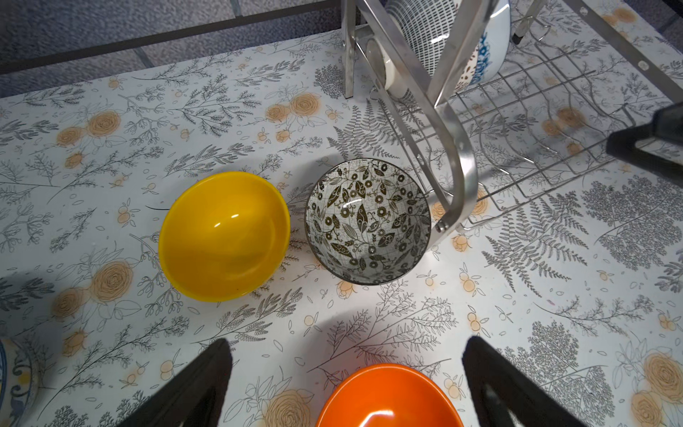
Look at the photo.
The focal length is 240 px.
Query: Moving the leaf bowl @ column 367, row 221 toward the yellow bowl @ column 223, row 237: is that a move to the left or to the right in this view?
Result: left
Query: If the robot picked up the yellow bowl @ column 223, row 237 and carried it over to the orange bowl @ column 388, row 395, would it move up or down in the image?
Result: down
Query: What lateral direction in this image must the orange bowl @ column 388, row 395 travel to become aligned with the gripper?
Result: left
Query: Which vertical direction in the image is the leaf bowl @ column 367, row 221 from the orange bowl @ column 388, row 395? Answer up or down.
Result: up
